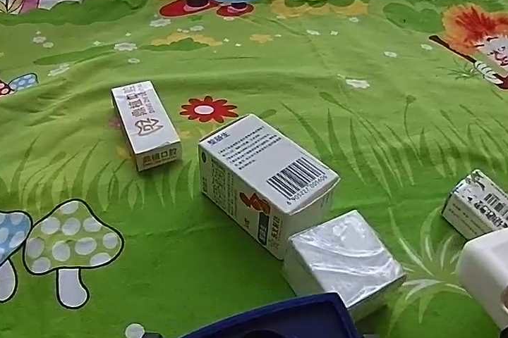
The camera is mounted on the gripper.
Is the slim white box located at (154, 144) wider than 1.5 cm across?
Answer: yes
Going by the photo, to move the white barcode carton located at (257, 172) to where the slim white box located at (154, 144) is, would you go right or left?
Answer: left
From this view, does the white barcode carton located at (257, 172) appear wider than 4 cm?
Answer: yes
